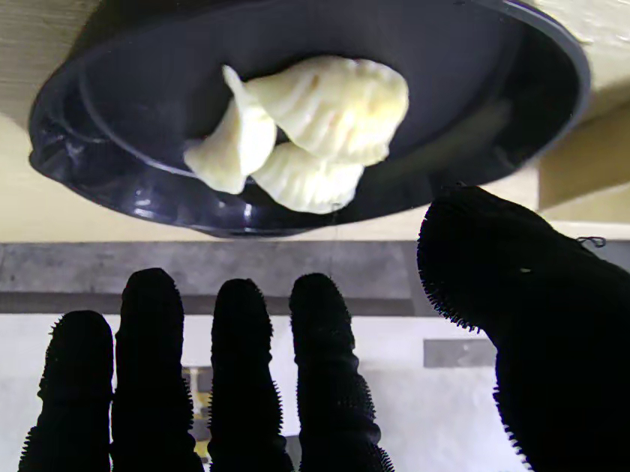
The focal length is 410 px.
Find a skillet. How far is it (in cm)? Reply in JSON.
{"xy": [139, 202], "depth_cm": 23.9}
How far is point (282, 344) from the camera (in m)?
0.461
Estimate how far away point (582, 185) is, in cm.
22.5
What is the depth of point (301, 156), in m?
0.221
